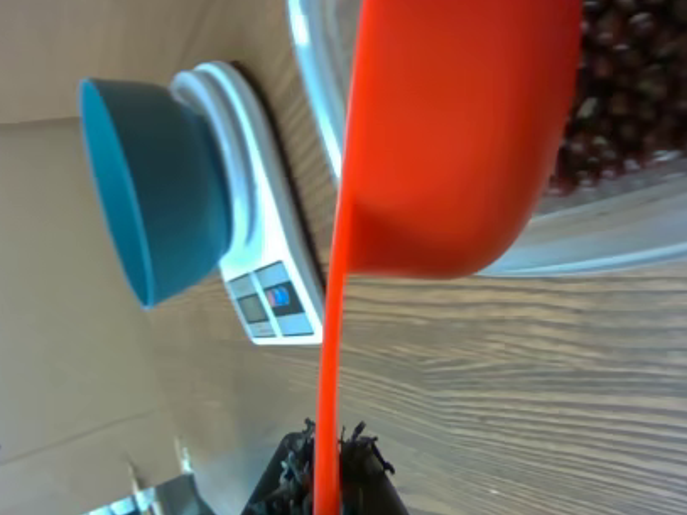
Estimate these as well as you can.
Question: between the point at column 389, row 395 and the point at column 503, row 336 which is further from camera
Answer: the point at column 389, row 395

Question: Compared with the point at column 250, row 135, is the point at column 12, row 5 closer to the camera?
Answer: nope

Question: Tell me how far into the scene the point at column 107, row 262 sits, measured from the camera. Roughly is fine.
Answer: 112 cm

